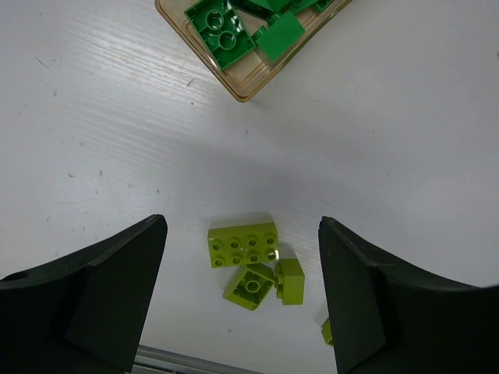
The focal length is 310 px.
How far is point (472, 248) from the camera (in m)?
0.32
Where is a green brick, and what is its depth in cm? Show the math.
Location: (236, 245)
Opposite edges: (209, 249), (277, 241)
Apparent size = √((277 − 209)² + (249 − 241)²) = 68 px
Real size ≈ 6.1 cm
Distance = focal length × real size / apparent size = 310 × 6.1 / 68 = 27.8 cm
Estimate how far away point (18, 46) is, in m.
0.23
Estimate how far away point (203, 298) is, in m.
0.31
